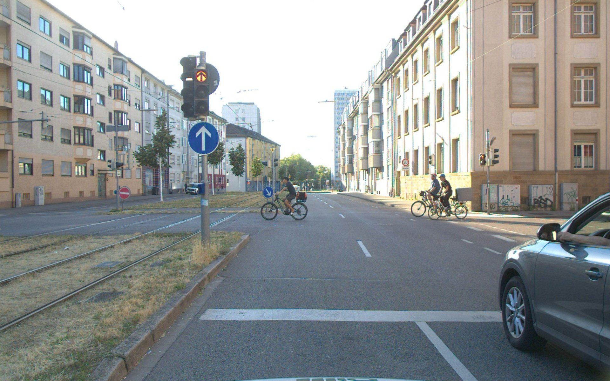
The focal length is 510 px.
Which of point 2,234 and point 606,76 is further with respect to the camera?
point 606,76

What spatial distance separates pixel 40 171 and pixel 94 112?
1222cm

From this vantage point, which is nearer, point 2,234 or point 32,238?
point 32,238

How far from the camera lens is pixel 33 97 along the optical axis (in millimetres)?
39992

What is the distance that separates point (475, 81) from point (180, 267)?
22.9 m

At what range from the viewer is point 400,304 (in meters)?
6.57

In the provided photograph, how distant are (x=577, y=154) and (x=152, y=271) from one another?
26.0 m

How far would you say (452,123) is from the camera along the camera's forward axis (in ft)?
102

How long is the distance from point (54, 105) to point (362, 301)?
43.4 metres

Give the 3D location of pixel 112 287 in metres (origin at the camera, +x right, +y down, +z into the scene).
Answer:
(-2.78, 1.34, 7.22)

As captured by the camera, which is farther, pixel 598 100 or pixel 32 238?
pixel 598 100

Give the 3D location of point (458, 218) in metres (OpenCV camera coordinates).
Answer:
(6.39, 1.28, 22.06)

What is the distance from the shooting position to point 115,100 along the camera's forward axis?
5669 centimetres

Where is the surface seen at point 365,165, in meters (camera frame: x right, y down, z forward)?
(7.09, -2.62, 65.62)

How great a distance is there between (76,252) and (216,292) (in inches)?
230

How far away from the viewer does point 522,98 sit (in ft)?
90.9

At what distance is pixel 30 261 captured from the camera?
1006cm

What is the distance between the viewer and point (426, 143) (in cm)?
3708

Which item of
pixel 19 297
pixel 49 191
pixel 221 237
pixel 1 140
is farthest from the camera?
pixel 49 191

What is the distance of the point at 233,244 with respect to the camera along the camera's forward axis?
11.6 meters

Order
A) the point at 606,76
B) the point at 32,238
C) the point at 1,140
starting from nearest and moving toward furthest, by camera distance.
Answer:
the point at 32,238, the point at 606,76, the point at 1,140

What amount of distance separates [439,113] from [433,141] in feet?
6.19

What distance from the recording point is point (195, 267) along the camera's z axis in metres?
8.34
